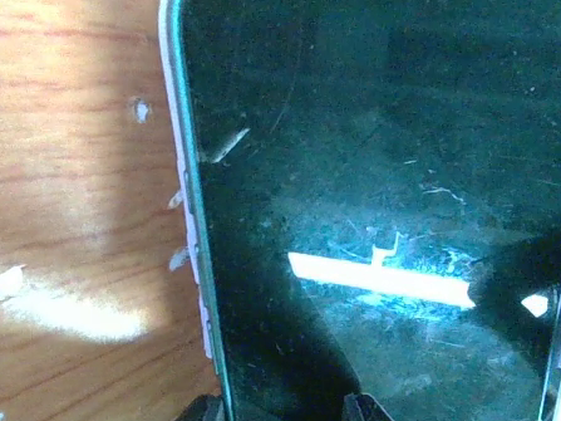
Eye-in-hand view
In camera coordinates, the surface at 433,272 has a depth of 9.4 cm.
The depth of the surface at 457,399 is 10.1 cm.
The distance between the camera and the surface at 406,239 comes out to 9.2 cm.
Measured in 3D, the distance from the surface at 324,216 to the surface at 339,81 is 2.3 cm.
